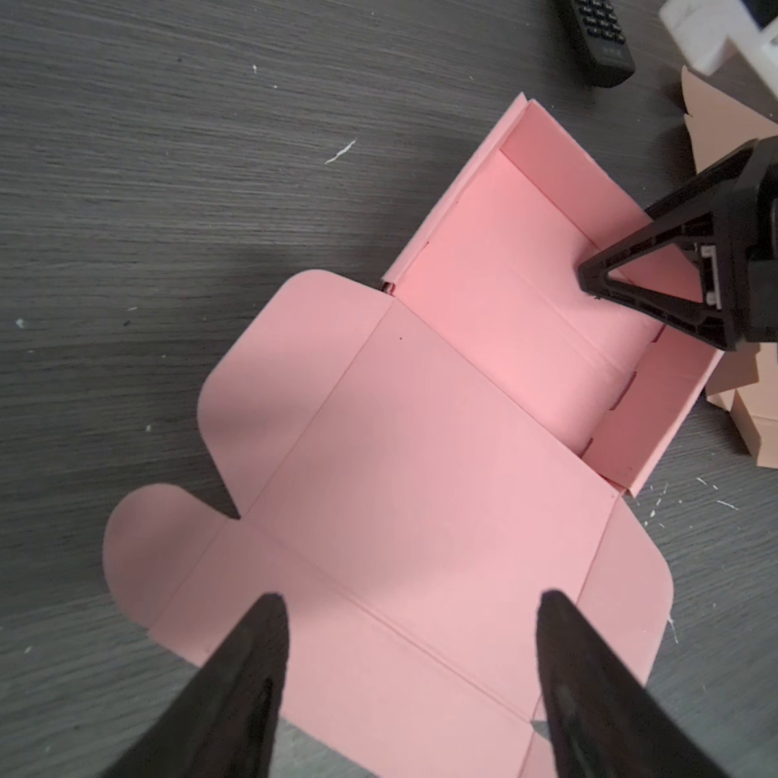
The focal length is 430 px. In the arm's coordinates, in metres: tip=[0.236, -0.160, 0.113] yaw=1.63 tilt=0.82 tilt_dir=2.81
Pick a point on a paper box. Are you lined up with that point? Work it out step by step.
Paper box: pixel (433, 425)
Going straight down, the gripper lands at: (331, 576)
Gap right in the image: about 0.038 m
Gap up in the image: about 0.052 m
Image right, in the arm's axes = (cos(yaw), sin(yaw)) = (cos(1.63), sin(1.63)) = (-0.059, 0.998)
Image up, in the arm's axes = (-sin(yaw), cos(yaw)) = (-0.998, -0.059)
Move = gap right * image right + gap up * image up = 0.038 * (-0.059, 0.998) + 0.052 * (-0.998, -0.059) = (-0.054, 0.035) m
Goal = tip + move = (0.236, -0.160) + (-0.054, 0.035) = (0.182, -0.125) m
Distance to move = sqrt((-0.054)^2 + 0.035^2) = 0.064 m
Lined up (within 0.02 m)? 0.064 >= 0.02, so no
